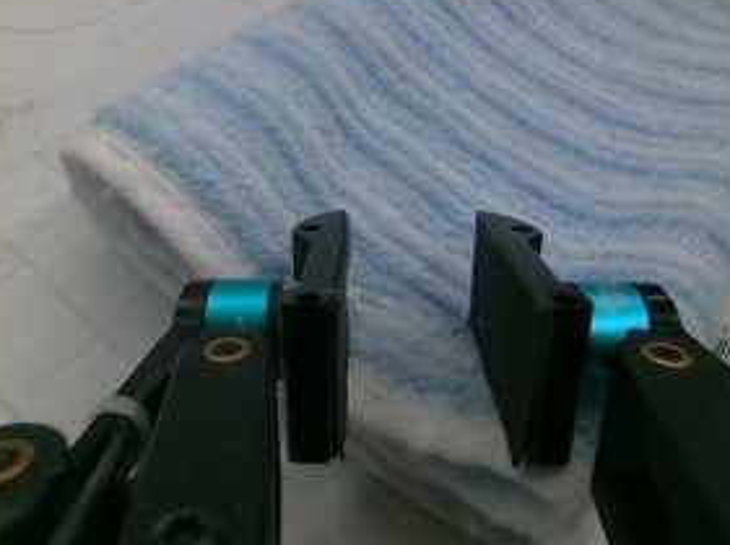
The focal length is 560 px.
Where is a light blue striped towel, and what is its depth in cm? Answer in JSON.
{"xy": [541, 76], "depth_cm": 17.2}
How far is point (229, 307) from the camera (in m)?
0.080
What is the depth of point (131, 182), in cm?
9.5
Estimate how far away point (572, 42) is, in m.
0.184
